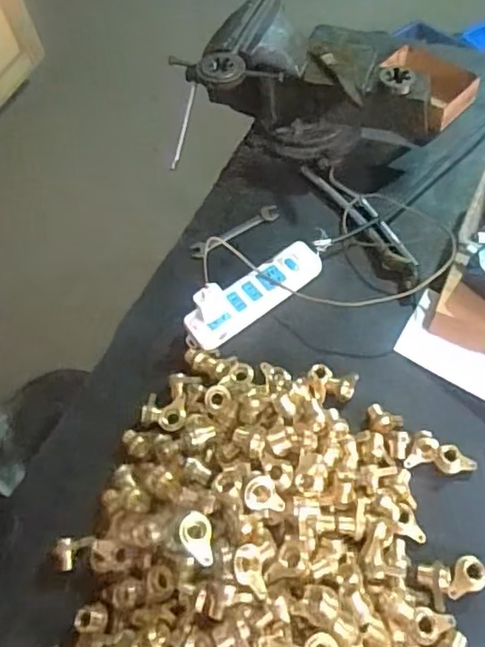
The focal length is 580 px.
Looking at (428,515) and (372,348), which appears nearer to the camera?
(428,515)

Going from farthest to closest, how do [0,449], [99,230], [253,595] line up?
[99,230] > [0,449] > [253,595]

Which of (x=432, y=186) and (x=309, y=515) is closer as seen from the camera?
(x=309, y=515)

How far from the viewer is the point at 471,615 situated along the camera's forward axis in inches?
25.33

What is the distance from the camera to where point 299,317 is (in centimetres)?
80.5

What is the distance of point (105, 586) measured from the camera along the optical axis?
0.67m

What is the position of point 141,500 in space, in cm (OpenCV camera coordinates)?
(-10.7, 18.4, 69.4)

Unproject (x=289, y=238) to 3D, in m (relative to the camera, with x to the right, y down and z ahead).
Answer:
(0.072, -0.131, 0.853)

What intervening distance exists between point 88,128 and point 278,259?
1.49 metres

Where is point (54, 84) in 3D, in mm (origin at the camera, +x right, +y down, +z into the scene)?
(-683, -876, 2048)

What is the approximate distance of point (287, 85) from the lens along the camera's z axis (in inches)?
34.66

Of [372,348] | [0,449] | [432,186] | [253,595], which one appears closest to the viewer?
[253,595]

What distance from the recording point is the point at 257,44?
80.4cm

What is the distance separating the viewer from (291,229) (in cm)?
87.2

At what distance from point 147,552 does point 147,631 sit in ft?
0.23

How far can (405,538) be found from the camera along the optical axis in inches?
26.78

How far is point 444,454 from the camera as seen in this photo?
695 mm

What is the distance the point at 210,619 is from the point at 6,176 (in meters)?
1.74

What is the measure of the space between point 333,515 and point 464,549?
0.15m

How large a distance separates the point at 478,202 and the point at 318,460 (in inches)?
16.40

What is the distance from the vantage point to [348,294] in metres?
0.83

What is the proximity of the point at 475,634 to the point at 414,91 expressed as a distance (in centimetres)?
68.0

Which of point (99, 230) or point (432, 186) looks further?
point (99, 230)
